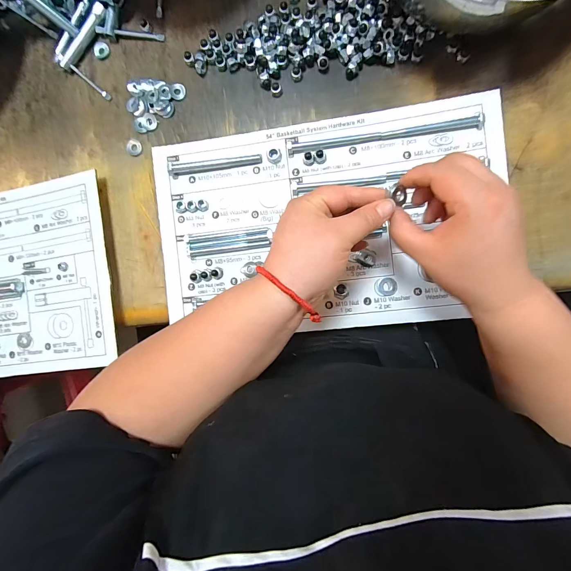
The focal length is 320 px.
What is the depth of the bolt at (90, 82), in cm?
40.0
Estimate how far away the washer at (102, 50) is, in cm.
40.0
